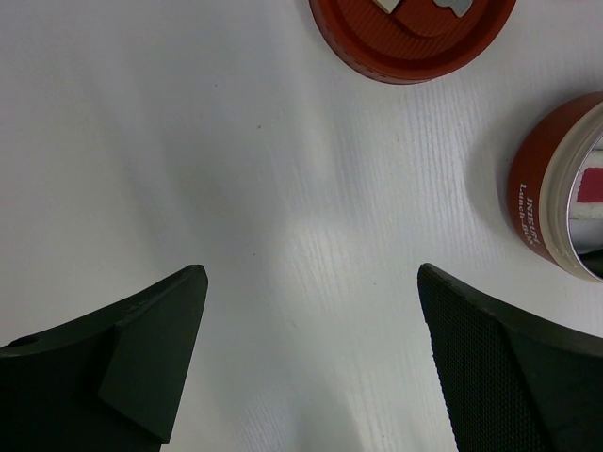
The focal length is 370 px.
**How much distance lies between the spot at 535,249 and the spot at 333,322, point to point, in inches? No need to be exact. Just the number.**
6

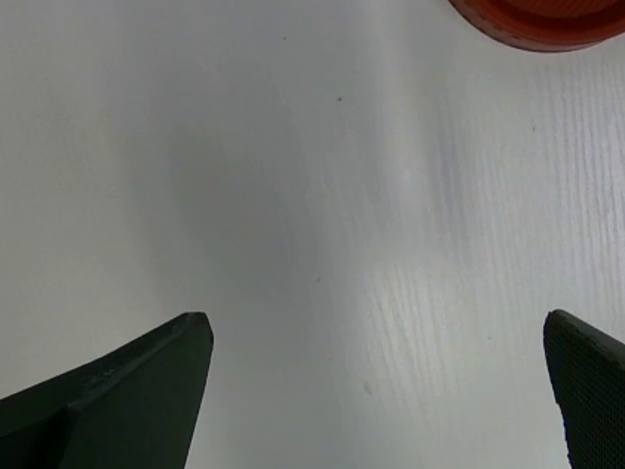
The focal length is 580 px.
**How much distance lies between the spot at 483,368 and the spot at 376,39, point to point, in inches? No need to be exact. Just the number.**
6

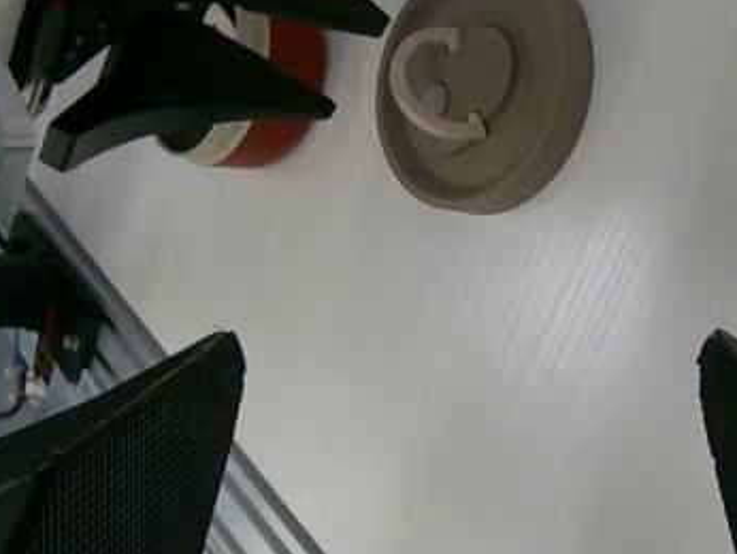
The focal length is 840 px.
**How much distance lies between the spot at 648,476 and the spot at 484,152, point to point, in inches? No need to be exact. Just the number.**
6

